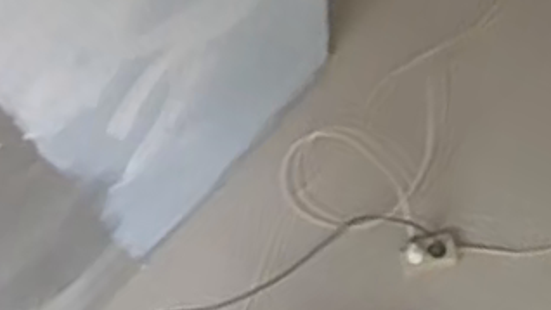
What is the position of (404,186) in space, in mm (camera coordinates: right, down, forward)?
(241, 58, 1902)

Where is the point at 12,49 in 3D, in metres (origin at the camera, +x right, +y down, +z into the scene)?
(-0.265, -0.107, 1.060)

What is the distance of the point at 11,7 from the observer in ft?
3.29

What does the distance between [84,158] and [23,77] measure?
29.5cm

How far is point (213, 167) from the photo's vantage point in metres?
1.83

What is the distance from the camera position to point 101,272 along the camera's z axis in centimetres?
176.2

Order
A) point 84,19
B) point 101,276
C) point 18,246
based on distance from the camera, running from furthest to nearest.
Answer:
point 101,276
point 18,246
point 84,19

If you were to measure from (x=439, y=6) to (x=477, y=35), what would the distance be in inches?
4.46

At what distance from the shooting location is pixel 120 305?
182.1cm

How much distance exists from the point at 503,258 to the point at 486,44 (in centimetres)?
42.5

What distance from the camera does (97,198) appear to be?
1548mm

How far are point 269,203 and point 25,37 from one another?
92.4cm

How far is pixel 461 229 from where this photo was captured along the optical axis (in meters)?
1.89

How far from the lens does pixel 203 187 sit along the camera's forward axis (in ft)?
6.09

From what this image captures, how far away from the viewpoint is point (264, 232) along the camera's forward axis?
1911 millimetres

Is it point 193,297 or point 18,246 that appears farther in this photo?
point 193,297

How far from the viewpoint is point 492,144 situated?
1947 mm

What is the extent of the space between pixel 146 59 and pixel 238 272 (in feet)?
2.19

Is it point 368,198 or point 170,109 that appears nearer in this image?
point 170,109

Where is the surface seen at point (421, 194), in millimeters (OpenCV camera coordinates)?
(273, 74, 1895)

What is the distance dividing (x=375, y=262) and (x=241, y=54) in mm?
510

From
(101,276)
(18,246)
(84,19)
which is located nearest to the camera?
(84,19)
